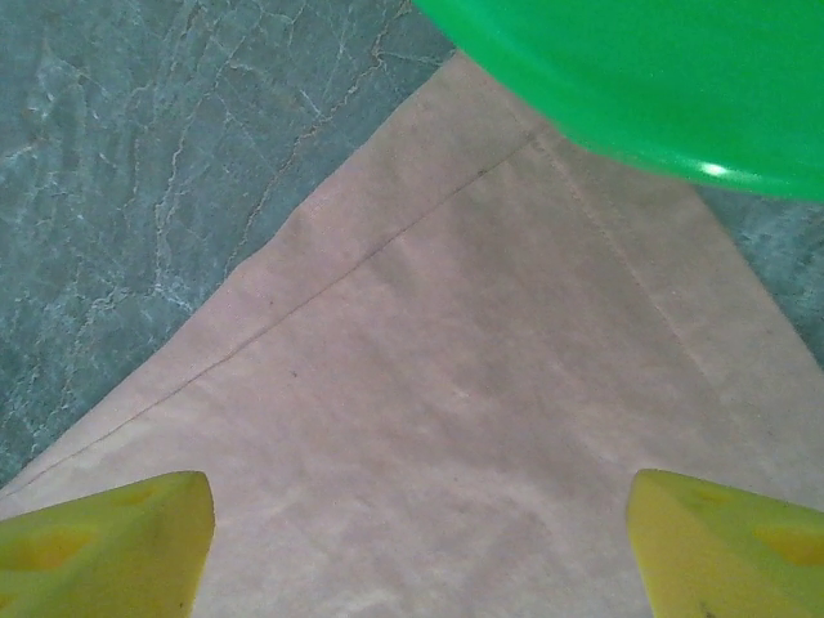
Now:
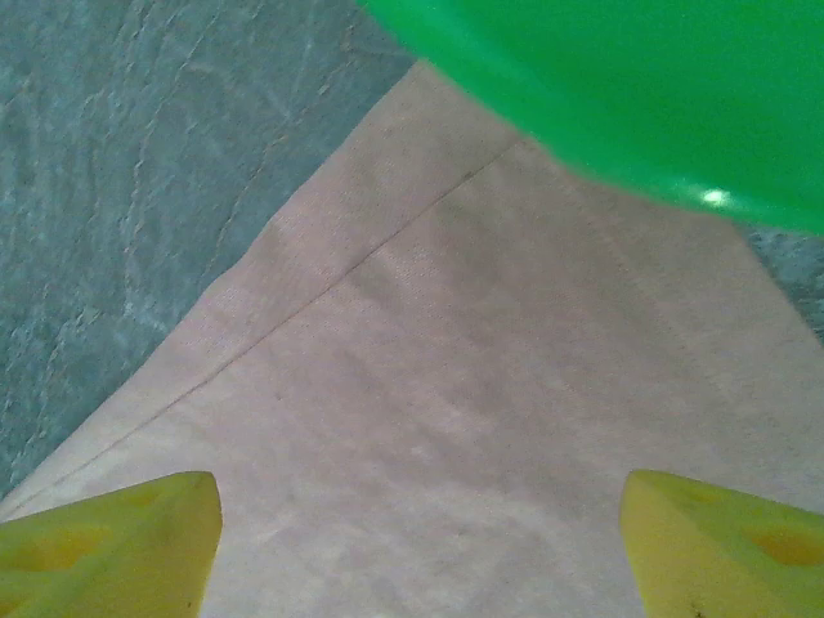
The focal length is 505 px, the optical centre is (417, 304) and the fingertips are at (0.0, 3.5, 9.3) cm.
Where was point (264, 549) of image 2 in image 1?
[271, 523]
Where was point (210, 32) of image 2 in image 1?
[252, 34]
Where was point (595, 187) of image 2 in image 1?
[599, 184]
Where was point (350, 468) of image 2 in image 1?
[359, 444]
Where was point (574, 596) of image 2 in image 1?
[565, 574]
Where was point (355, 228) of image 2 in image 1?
[376, 217]
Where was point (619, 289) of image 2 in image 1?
[616, 280]
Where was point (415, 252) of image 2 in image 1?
[431, 241]
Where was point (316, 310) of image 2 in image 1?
[334, 293]
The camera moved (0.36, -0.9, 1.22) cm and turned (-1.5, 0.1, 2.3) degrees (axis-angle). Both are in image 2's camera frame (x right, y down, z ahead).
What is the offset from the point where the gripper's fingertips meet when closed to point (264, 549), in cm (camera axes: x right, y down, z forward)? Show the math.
Same point in image 1: (271, 523)
Lens distortion: small
Without the rotation = (271, 523) rotated by (1.5, -0.1, -2.3) degrees = (280, 513)
Parallax in y = 513 - 549 = -36 px
Pixels from centre = 513 - 304 = 209 px
Depth = (focal length · move down - pixels from centre · move ahead) / parallax = (505 · (-0.9) - 209 · 1.22) / (-36) = (-454.5 - 254.98) / (-36) = -709.48 / (-36) = 19.7 cm
Right of the camera = (x - centre x) · depth / focal length = (264 - 417) · 19.7 / 505 = -6.0 cm
Down from the camera = (y - centre y) · depth / focal length = (549 - 304) · 19.7 / 505 = 9.6 cm
Offset = (right, down, depth) - fingertips = (-6.0, 9.6, 19.7) - (0.0, 3.5, 9.3) = (-6.0, 6.1, 10.4) cm
Between the fingers? no
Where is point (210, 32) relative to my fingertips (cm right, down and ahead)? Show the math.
Same point in image 1: (252, 34)
Lens distortion: small
Without the rotation = (252, 34) rotated by (1.5, -0.1, -2.3) degrees = (238, 24)
Parallax in x = 238 - 210 = 28 px
Pixels from centre = 238 - 417 = -179 px
Depth = (focal length · move right - pixels from centre · move ahead) / parallax = (505 · 0.36 - (-179) · 1.22) / 28 = (181.8 - (-218.38)) / 28 = 400.18 / 28 = 14.3 cm
Right of the camera = (x - centre x) · depth / focal length = (210 - 417) · 14.3 / 505 = -5.9 cm
Down from the camera = (y - centre y) · depth / focal length = (32 - 304) · 14.3 / 505 = -7.7 cm
Offset = (right, down, depth) - fingertips = (-5.9, -7.7, 14.3) - (0.0, 3.5, 9.3) = (-5.9, -11.2, 5.0) cm
Between the fingers? no
